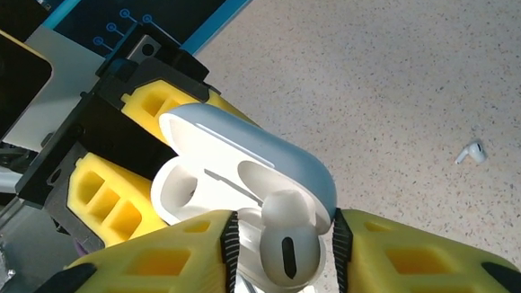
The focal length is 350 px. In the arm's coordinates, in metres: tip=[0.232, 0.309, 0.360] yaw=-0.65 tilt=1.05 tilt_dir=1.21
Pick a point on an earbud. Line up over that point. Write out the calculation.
Earbud: at (287, 259)
Where the gripper would land: (285, 226)
Gap right in the picture ≈ 0.002 m
Gap up in the picture ≈ -0.008 m
Picture right, in the arm's axes = (cos(yaw), sin(yaw)) = (cos(-0.65), sin(-0.65)) = (0.796, -0.605)
Picture up, in the arm's axes = (-sin(yaw), cos(yaw)) = (0.605, 0.796)
Move = gap right * picture right + gap up * picture up = 0.002 * (0.796, -0.605) + (-0.008) * (0.605, 0.796) = (-0.003, -0.008) m
Target = tip + move = (0.232, 0.309) + (-0.003, -0.008) = (0.229, 0.301) m
Distance to move = sqrt((-0.003)^2 + (-0.008)^2) = 0.009 m
Lined up before the move (within 0.02 m)? 0.009 < 0.02, so yes
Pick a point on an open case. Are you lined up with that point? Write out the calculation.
Open case: at (260, 156)
Where the gripper would land: (285, 226)
Gap right in the picture ≈ 0.000 m
Gap up in the picture ≈ 0.015 m
Picture right, in the arm's axes = (cos(yaw), sin(yaw)) = (cos(-0.65), sin(-0.65)) = (0.796, -0.605)
Picture up, in the arm's axes = (-sin(yaw), cos(yaw)) = (0.605, 0.796)
Move = gap right * picture right + gap up * picture up = 0.000 * (0.796, -0.605) + 0.015 * (0.605, 0.796) = (0.009, 0.012) m
Target = tip + move = (0.232, 0.309) + (0.009, 0.012) = (0.241, 0.321) m
Distance to move = sqrt(0.009^2 + 0.012^2) = 0.015 m
Lined up (within 0.02 m)? 0.015 < 0.02, so yes
